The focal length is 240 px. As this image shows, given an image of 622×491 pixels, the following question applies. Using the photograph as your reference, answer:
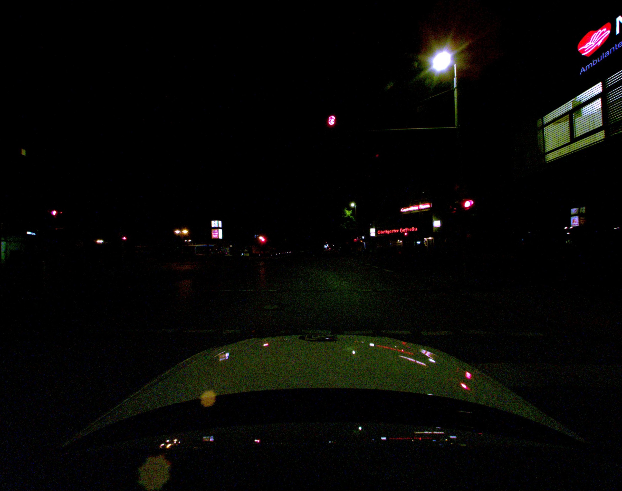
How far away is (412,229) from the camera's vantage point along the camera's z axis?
3494 cm

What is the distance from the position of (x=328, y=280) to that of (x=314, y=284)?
1337 mm

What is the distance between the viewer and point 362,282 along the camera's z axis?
10.1m

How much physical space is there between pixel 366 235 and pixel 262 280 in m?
42.4

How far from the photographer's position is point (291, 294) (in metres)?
7.57

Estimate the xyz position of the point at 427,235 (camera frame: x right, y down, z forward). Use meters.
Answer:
(17.78, -1.53, 35.55)

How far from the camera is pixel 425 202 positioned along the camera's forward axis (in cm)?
3348

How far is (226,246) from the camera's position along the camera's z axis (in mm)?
55428

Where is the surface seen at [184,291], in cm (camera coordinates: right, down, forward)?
(-464, 166, 873)

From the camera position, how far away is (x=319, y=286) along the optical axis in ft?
29.7

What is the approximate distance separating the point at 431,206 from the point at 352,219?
12.0 metres

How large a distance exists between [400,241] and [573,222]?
26.3 m

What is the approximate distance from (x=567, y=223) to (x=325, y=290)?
50.5 feet

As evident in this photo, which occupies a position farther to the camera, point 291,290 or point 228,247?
point 228,247

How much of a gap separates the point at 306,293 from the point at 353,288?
2.05m

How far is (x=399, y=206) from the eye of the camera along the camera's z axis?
1452 inches

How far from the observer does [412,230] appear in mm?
35070

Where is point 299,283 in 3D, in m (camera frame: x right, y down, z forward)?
(-0.48, 1.57, 9.87)

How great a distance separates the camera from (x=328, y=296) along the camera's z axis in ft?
23.8
